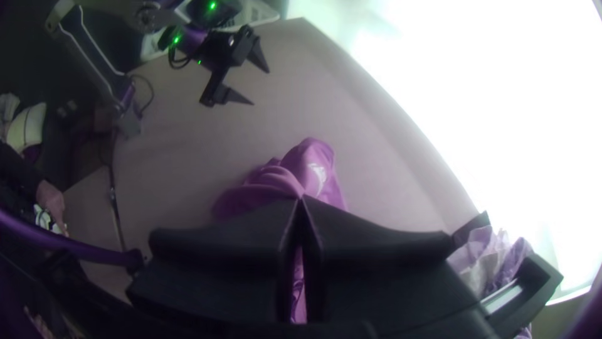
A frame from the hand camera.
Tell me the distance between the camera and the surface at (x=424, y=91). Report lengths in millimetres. About 582 millimetres from the camera.
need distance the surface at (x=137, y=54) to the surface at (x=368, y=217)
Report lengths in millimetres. 928 millimetres or so.
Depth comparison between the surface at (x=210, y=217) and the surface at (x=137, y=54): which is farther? It's the surface at (x=137, y=54).
